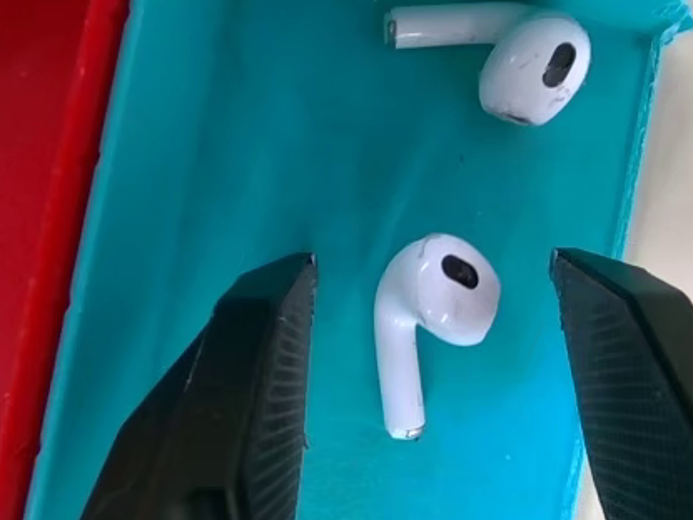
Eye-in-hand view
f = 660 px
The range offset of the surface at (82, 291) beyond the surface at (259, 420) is 2.8 cm.
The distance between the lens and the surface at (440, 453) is 13.2 cm.
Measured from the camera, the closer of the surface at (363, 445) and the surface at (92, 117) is the surface at (92, 117).
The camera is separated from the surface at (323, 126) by 12.9 cm.
